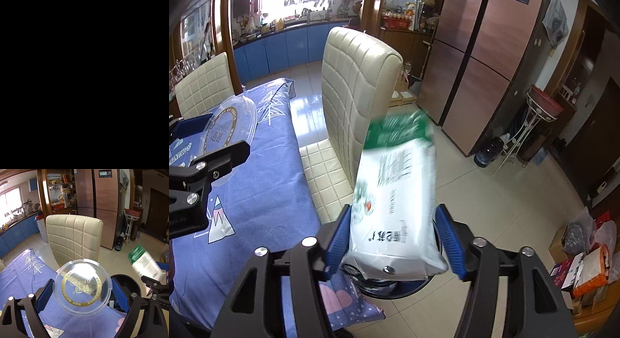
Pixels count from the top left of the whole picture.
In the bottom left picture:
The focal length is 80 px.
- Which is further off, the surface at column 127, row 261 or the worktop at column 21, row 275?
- The surface at column 127, row 261
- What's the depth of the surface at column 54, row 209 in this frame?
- About 4.6 feet
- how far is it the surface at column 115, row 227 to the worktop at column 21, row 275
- About 4.6 feet
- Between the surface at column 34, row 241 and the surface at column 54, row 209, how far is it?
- About 4.5 feet
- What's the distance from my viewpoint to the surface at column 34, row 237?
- About 8.0 feet
